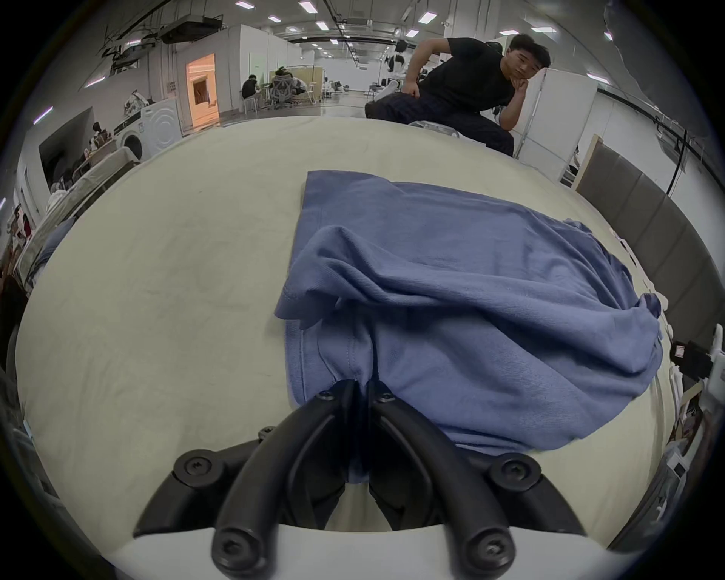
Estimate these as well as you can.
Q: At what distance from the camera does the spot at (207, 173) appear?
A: Approx. 9.8 inches
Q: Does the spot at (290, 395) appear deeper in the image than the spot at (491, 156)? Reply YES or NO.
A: NO
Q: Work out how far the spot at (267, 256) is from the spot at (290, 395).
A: Approx. 3.9 inches
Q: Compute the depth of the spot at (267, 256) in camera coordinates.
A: Approx. 5.8 inches
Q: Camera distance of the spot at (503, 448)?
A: Approx. 3.3 inches
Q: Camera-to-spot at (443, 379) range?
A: Approx. 4.2 inches
